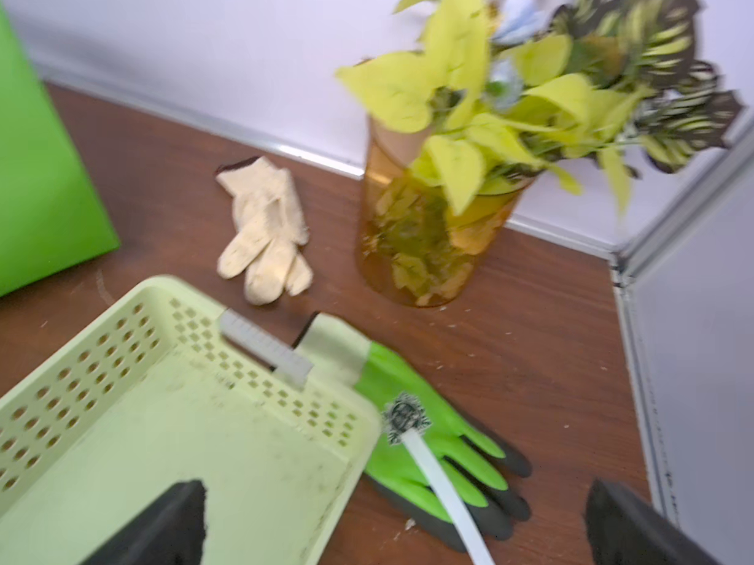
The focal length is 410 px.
### Operator question: how far should I jog the arm left/right and up/down to center on the white strip at pixel (462, 519)? Measure in inches. Answer in a sentence.
Correction is 2.6 inches right and 8.7 inches down.

### Left/right offset of the green glove at pixel (449, 456) with respect to the end effector? Measure in inches. Tell me briefly.
Around 2.4 inches right.

### How far away along the pointing direction is the green glove at pixel (449, 456) from the gripper fingertips? Measure in inches. Tell me briefly.
About 7.5 inches.

